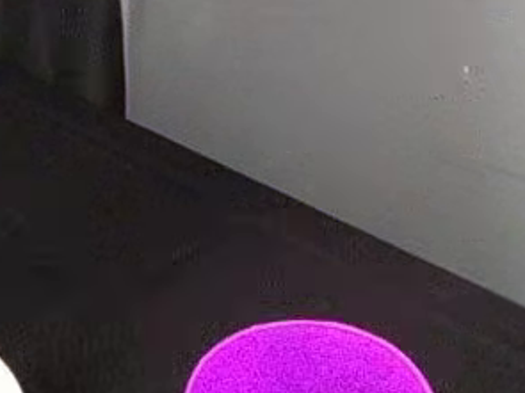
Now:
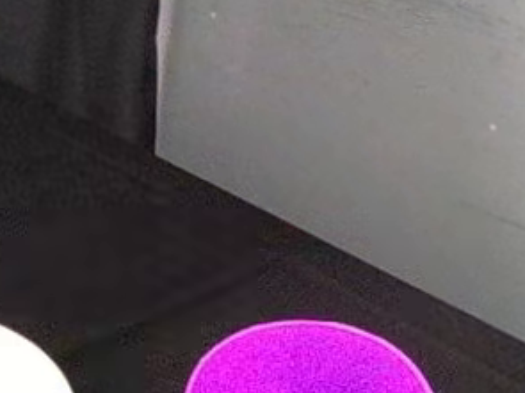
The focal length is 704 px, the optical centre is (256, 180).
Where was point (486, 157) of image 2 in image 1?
[459, 100]
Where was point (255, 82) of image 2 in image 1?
[223, 33]
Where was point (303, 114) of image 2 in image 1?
[273, 64]
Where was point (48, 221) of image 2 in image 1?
[11, 194]
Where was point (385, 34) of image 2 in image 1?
out of view
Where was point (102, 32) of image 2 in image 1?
out of view
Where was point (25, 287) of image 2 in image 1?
out of view
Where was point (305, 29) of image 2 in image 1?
out of view
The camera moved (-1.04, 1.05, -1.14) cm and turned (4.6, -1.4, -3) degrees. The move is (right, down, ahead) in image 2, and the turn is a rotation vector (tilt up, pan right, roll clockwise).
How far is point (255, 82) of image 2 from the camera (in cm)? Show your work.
Match in image 1: (223, 33)
Lens distortion: small
Without the rotation = (223, 33) rotated by (-4.6, 1.4, 3) degrees = (247, 90)
Disparity in x = 247 - 255 = -8 px, too small to triangulate
Depth by eye: about 90.9 cm
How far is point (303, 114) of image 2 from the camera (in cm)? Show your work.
Match in image 1: (273, 64)
Lens distortion: small
Without the rotation = (273, 64) rotated by (-4.6, 1.4, 3) degrees = (295, 123)
Disparity in y = 123 - 114 = 9 px, too small to triangulate
Depth by eye: about 87.0 cm
